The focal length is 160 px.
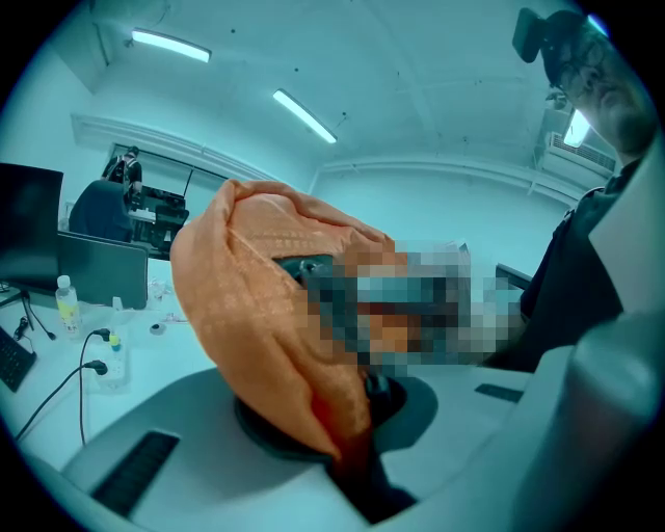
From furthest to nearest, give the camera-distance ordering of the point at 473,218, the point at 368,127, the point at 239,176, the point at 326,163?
the point at 326,163, the point at 239,176, the point at 368,127, the point at 473,218

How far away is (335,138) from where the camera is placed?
1983 mm

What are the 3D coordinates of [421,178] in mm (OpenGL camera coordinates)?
(1340, 1339, -1993)

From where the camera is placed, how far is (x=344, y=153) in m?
2.694

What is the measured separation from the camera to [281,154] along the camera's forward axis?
8.186ft

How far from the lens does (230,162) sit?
2.098 meters

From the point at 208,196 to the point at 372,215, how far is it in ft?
9.798

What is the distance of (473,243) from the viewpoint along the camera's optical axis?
151.3 cm

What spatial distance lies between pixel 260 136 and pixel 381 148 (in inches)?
83.38

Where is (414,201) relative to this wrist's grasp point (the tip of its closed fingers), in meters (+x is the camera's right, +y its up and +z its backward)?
(1.167, 1.002, -1.901)

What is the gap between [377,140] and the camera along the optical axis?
2.162 meters

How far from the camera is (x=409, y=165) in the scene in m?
2.041

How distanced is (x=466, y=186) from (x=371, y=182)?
57.86 inches

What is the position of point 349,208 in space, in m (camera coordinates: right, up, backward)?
(0.299, 1.013, -2.602)

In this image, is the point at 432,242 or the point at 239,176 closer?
the point at 432,242

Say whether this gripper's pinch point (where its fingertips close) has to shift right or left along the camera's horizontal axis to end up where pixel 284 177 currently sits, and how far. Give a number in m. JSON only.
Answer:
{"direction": "left", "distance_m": 0.929}

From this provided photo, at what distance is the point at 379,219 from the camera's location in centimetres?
226.0

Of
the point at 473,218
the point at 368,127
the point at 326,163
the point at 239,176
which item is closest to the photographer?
the point at 473,218

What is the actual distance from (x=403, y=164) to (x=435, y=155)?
0.510 m

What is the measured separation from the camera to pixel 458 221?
1.639 meters

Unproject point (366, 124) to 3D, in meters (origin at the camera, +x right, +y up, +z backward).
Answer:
(0.525, 2.212, -1.902)

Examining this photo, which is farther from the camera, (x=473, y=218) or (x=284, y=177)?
(x=284, y=177)

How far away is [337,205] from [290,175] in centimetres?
113.3

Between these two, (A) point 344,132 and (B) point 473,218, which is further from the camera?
(A) point 344,132

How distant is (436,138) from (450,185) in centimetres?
73.0

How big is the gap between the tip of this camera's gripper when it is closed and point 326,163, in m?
3.638
